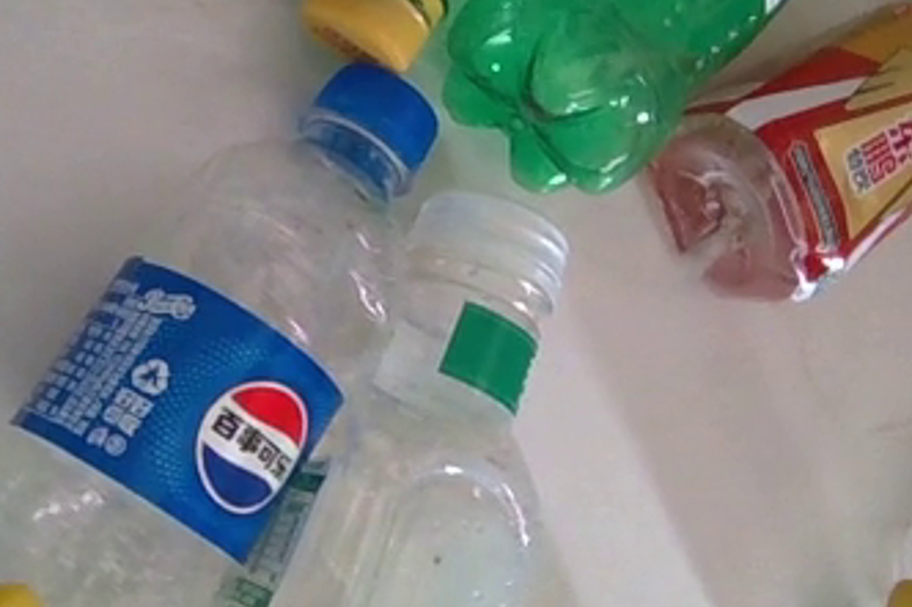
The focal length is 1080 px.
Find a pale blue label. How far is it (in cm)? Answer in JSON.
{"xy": [174, 391], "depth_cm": 20.5}
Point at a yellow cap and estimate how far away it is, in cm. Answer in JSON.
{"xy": [374, 6], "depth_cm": 24.6}
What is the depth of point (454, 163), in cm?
29.6
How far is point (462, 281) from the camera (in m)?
0.258
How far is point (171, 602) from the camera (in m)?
0.204
